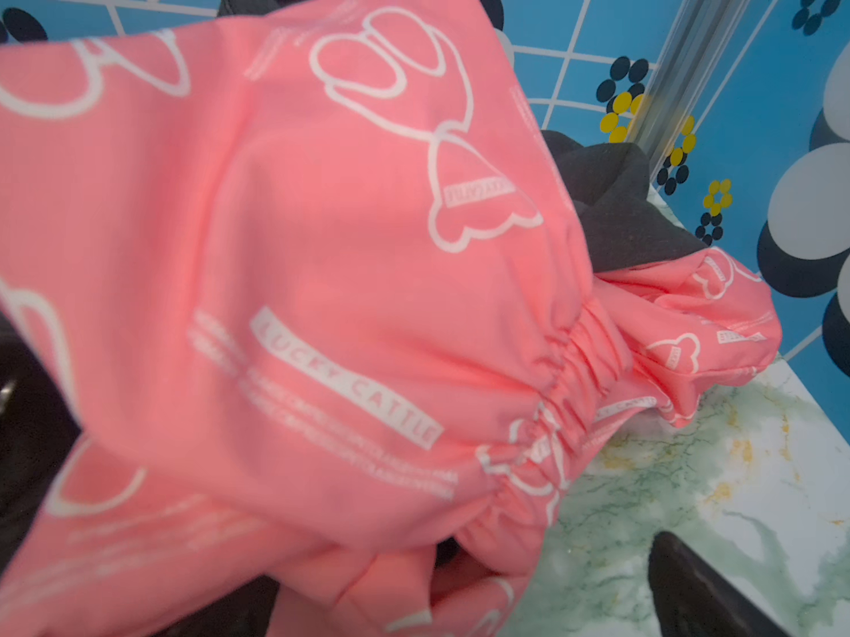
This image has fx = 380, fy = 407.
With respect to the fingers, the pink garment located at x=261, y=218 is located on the left.
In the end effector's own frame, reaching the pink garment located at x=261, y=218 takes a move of 3.6 cm left, 7.3 cm up and 1.2 cm forward.
